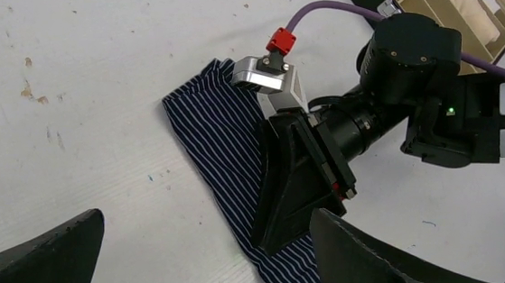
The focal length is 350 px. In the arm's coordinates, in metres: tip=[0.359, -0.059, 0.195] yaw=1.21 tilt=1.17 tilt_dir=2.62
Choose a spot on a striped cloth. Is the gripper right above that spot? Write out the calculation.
Striped cloth: at (216, 117)
Going straight down, the gripper lands at: (142, 241)
Error right in the image ≈ 0.066 m
Error up in the image ≈ 0.126 m
Image right, in the arm's axes = (cos(yaw), sin(yaw)) = (cos(1.21), sin(1.21)) = (0.353, 0.936)
Image up, in the arm's axes = (-sin(yaw), cos(yaw)) = (-0.936, 0.353)
Move = error right × image right + error up × image up = 0.066 × (0.353, 0.936) + 0.126 × (-0.936, 0.353) = (-0.095, 0.106) m
Goal = tip + move = (0.359, -0.059) + (-0.095, 0.106) = (0.264, 0.047) m
Distance to move = √((-0.095)² + 0.106²) = 0.142 m
Lined up (within 0.02 m)? 0.142 ≥ 0.02, so no
